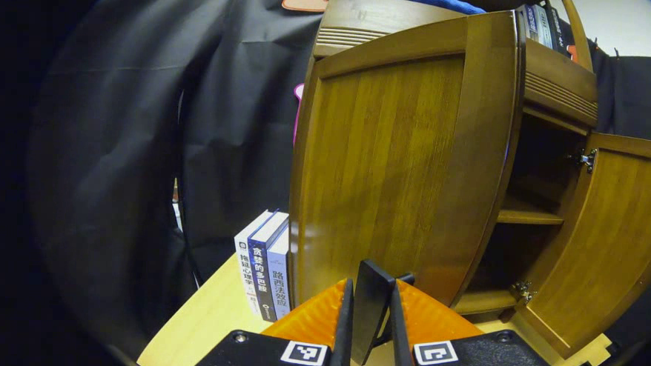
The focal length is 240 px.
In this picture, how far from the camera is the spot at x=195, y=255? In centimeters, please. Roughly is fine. 39cm.
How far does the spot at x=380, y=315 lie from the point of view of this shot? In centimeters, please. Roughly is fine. 10cm.
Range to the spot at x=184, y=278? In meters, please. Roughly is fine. 0.38m.
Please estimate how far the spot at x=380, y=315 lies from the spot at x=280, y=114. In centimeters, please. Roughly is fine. 38cm.
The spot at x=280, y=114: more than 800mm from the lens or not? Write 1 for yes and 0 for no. 0
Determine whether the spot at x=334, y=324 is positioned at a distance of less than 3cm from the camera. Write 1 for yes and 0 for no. 0
